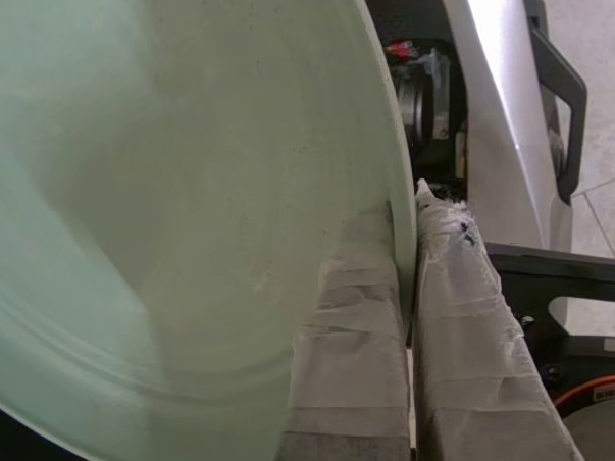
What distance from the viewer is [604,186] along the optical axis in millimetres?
1013

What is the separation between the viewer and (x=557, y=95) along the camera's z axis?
76.3 cm

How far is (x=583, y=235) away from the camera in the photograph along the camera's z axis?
1.060 m

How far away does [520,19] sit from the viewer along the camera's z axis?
731 millimetres
